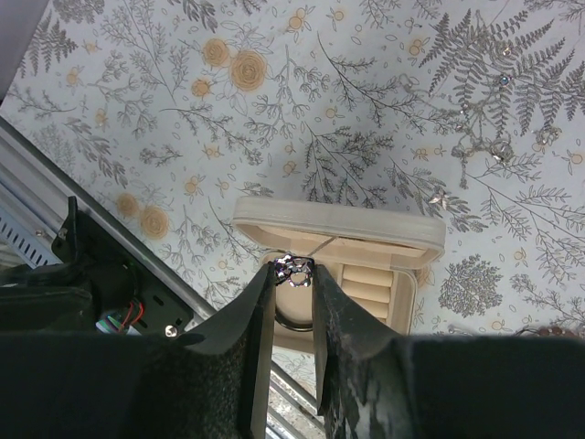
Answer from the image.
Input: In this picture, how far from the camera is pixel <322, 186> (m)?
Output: About 0.365 m.
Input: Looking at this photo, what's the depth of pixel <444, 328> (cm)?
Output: About 35.9 cm.
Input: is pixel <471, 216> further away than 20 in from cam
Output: No.
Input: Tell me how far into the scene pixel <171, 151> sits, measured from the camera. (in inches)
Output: About 15.7 in.
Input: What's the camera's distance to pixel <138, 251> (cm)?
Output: About 42.7 cm.
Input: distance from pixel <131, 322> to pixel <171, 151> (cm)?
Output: About 21.3 cm.
